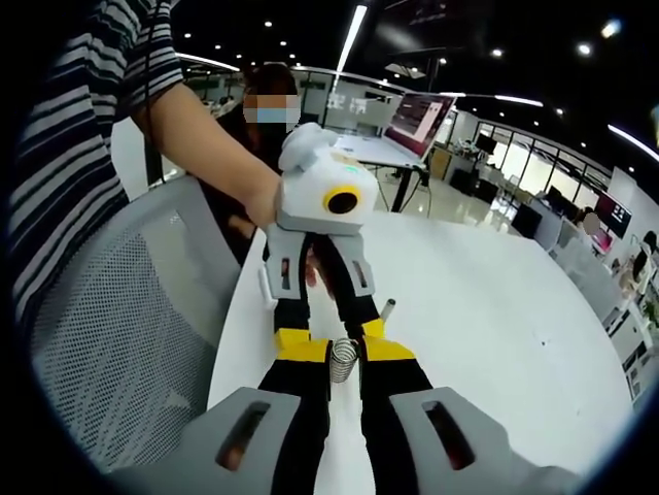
Q1. Compare the depth of the spot at column 338, row 390 and the spot at column 430, row 139. Which is farther?
A1. Of the spot at column 338, row 390 and the spot at column 430, row 139, the camera is farther from the spot at column 430, row 139.

Q2. What's the distance to the spot at column 259, row 376 from the camera position (inches)?
A2. Along the camera's viewing axis, the spot at column 259, row 376 is 7.8 inches out.

Q3. Estimate the distance between the camera and the spot at column 342, row 306. Measure in inches.
A3. From the viewpoint of this photo, the spot at column 342, row 306 is 7.0 inches away.

Q4. So how much further back is the spot at column 469, row 117 than the spot at column 478, row 294, then (inches)?
A4. Compared with the spot at column 478, row 294, the spot at column 469, row 117 is farther from the lens by 159.6 inches.

Q5. Next, the distance between the spot at column 430, row 139 and the spot at column 259, row 376. Measure in inches.
A5. As the crow flies, the spot at column 430, row 139 to the spot at column 259, row 376 is 26.2 inches.

